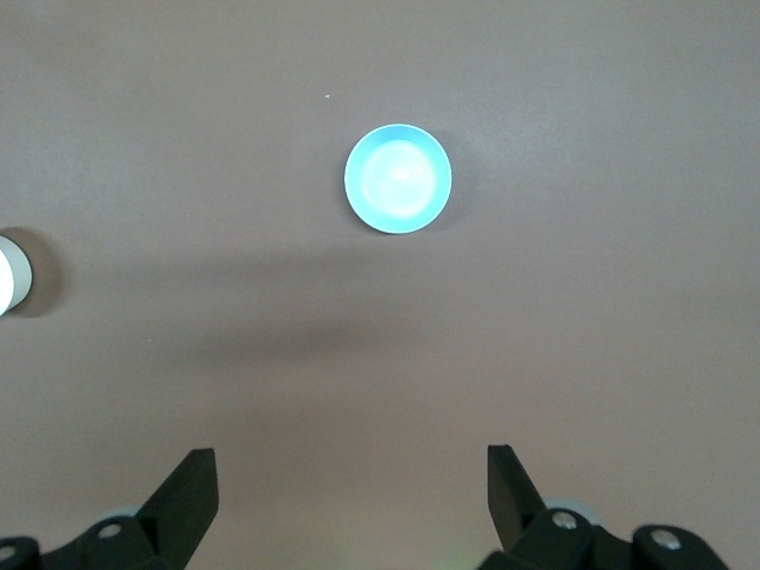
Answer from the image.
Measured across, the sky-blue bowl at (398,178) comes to 4.9 inches.
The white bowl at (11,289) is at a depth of 21.2 inches.
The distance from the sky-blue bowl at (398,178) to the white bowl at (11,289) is 18.8 inches.
